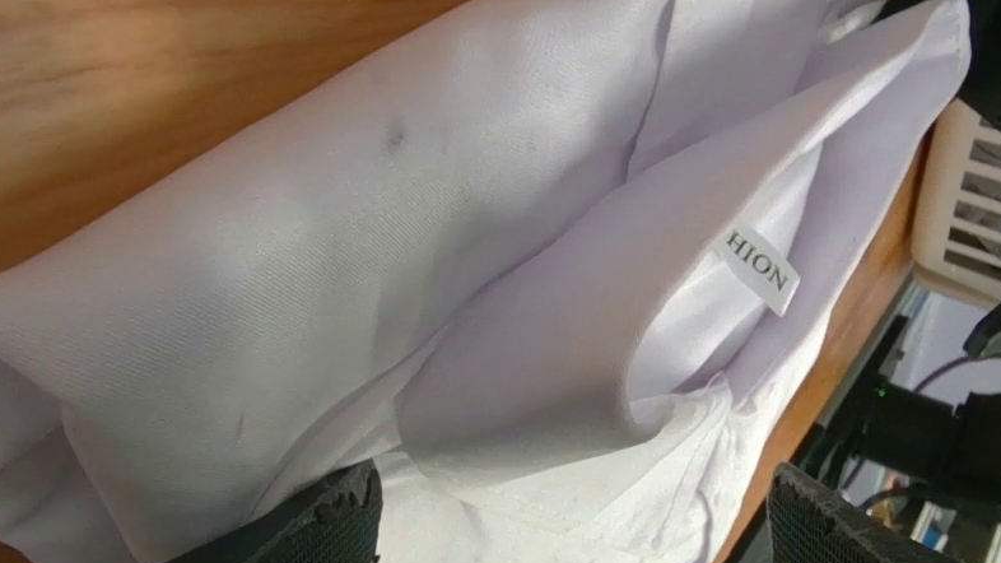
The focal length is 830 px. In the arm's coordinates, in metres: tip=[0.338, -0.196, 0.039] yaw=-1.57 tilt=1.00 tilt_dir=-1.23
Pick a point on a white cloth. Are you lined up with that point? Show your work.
White cloth: pixel (417, 285)
Where the gripper would land, going straight down: (538, 465)
Error right in the picture ≈ -0.011 m
Error up in the picture ≈ 0.038 m
Picture right, in the arm's axes = (cos(yaw), sin(yaw)) = (cos(-1.57), sin(-1.57)) = (0.001, -1.000)
Picture up, in the arm's axes = (-sin(yaw), cos(yaw)) = (1.000, 0.001)
Move = error right × picture right + error up × picture up = -0.011 × (0.001, -1.000) + 0.038 × (1.000, 0.001) = (0.038, 0.011) m
Goal = tip + move = (0.338, -0.196) + (0.038, 0.011) = (0.376, -0.185) m
Distance to move = √(0.038² + 0.011²) = 0.040 m
Lined up (within 0.02 m)? 0.040 ≥ 0.02, so no
